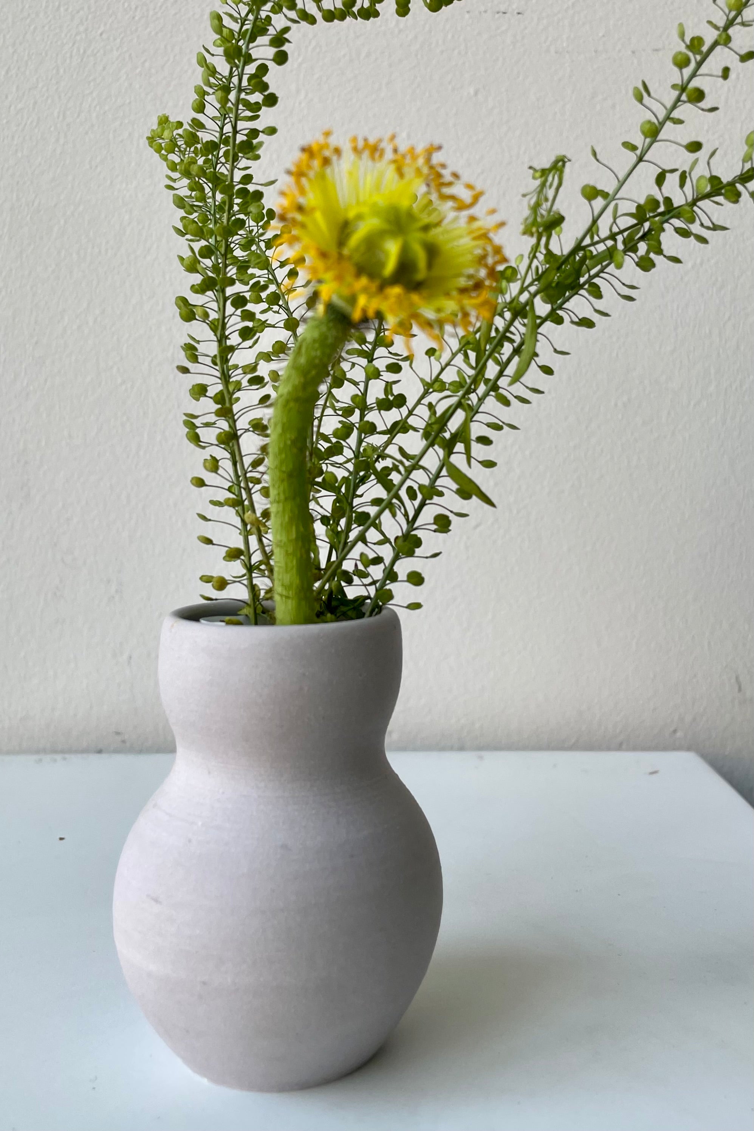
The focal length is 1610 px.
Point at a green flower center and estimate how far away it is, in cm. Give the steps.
Position in the image: (392, 241)
Edges: (339, 240), (437, 243)
Size in pixels = sqrt((437 - 339)^2 + (243 - 240)^2) = 98 px
True size ≈ 2.3 cm
Depth = focal length * true size / size in pixels = 1610 * 2.3 / 98 = 37.8 cm
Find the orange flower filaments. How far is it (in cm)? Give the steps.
Position in the image: (389, 235)
Edges: (292, 174), (493, 299)
Size in pixels = sqrt((493 - 292)^2 + (299 - 174)^2) = 237 px
True size ≈ 5.8 cm
Depth = focal length * true size / size in pixels = 1610 * 5.8 / 237 = 39.4 cm
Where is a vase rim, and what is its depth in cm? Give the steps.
Position in the image: (235, 606)
Edges: (167, 615), (396, 618)
Size in pixels = sqrt((396 - 167)^2 + (618 - 615)^2) = 229 px
True size ≈ 6.8 cm
Depth = focal length * true size / size in pixels = 1610 * 6.8 / 229 = 47.8 cm
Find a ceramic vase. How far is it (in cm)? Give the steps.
Position in the image: (276, 853)
Edges: (273, 1090), (283, 629)
Size in pixels = sqrt((283 - 273)^2 + (1090 - 629)^2) = 461 px
True size ≈ 12.6 cm
Depth = focal length * true size / size in pixels = 1610 * 12.6 / 461 = 44.0 cm
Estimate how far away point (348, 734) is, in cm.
44.5
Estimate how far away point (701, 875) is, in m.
0.62
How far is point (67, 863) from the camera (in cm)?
63.1
